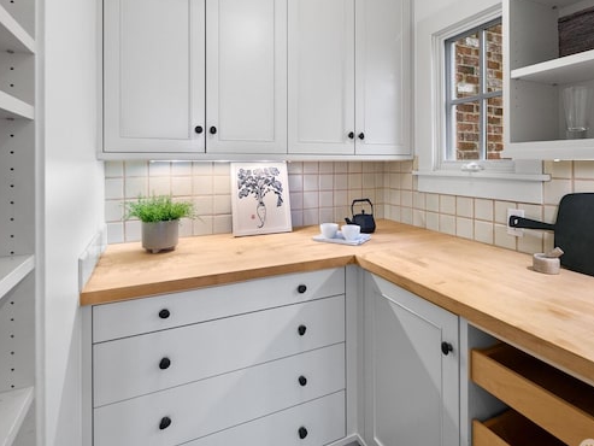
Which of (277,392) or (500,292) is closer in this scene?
(500,292)

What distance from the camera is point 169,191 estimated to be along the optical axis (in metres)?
1.93

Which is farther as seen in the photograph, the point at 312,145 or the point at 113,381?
the point at 312,145

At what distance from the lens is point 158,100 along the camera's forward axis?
1.58 m

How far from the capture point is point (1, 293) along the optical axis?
0.55m

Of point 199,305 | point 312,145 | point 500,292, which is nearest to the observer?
point 500,292

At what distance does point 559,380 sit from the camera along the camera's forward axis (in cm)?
95

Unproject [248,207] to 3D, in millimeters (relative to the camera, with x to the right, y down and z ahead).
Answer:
(-265, -86, 2019)

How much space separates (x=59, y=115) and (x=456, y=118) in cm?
184

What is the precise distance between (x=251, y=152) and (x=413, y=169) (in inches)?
40.0

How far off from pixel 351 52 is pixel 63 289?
1.73 m

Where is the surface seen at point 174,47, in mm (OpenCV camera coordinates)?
(-537, -769, 1581)

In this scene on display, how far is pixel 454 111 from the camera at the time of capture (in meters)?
1.97

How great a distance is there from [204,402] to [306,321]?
484mm

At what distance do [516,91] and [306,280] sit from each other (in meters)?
1.06

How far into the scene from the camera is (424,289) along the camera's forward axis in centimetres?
117

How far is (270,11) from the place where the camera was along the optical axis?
1.74 m

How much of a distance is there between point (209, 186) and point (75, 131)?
100 centimetres

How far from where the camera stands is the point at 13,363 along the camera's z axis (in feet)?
2.22

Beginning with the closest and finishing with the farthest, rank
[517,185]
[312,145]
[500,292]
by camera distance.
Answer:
[500,292], [517,185], [312,145]

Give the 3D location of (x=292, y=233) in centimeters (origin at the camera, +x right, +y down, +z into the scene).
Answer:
(-3, 6, 208)

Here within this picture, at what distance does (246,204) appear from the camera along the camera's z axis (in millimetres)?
2019

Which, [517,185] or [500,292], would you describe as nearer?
[500,292]
